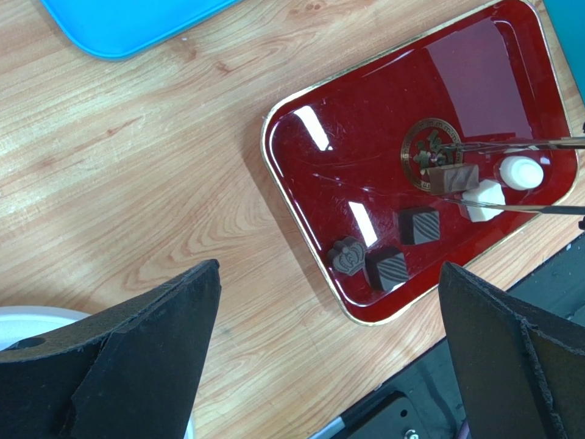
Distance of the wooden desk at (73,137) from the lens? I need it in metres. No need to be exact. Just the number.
0.23
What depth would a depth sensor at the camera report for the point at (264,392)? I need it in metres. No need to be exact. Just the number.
0.28
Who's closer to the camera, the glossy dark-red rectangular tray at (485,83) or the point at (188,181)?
point at (188,181)
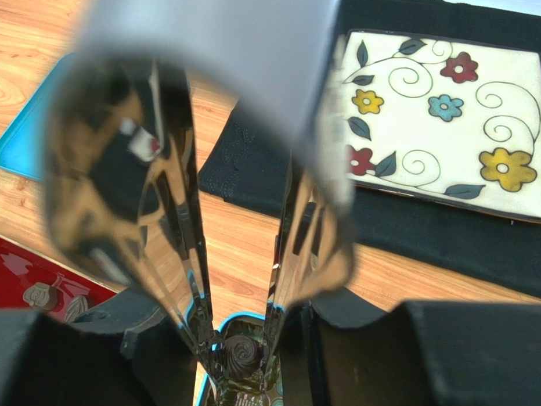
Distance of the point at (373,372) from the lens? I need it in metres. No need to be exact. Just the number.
0.04
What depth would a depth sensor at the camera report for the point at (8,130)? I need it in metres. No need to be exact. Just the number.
0.41
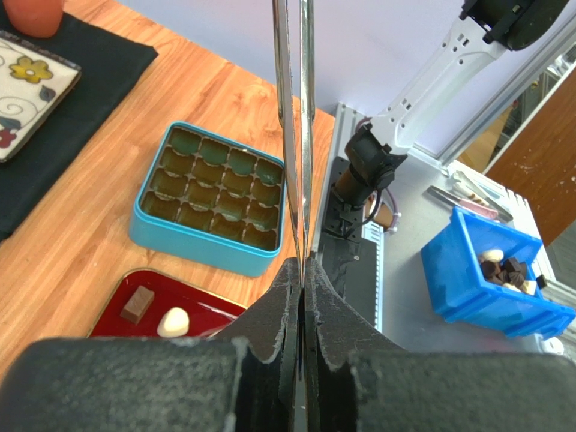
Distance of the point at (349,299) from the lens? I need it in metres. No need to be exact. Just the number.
0.57
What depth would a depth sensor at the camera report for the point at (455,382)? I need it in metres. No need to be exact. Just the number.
0.03
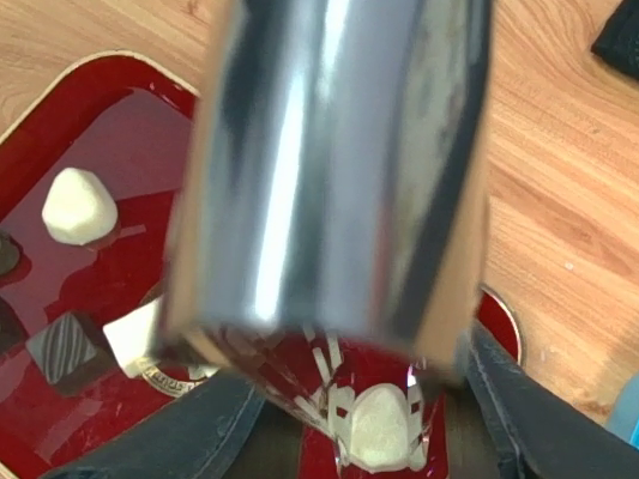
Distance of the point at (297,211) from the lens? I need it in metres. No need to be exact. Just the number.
0.09
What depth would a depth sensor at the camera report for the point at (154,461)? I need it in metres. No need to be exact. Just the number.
0.08
